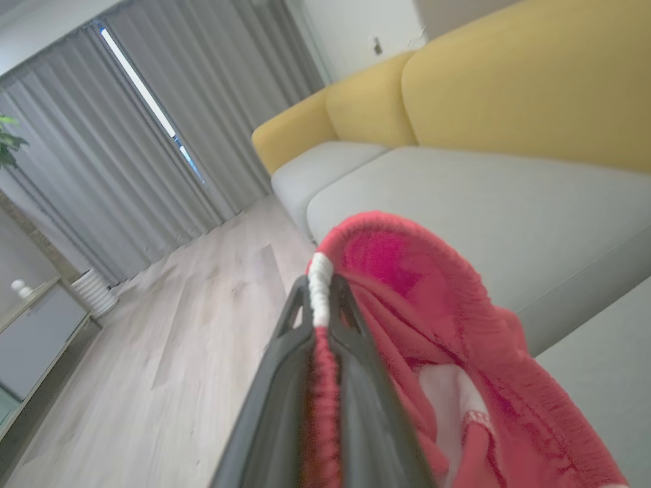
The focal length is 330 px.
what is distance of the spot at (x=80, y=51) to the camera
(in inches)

107.6 in

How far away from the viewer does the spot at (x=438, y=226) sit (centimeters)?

76.1 cm

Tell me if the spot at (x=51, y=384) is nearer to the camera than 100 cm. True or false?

false

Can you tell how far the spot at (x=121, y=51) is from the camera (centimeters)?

281.4 cm

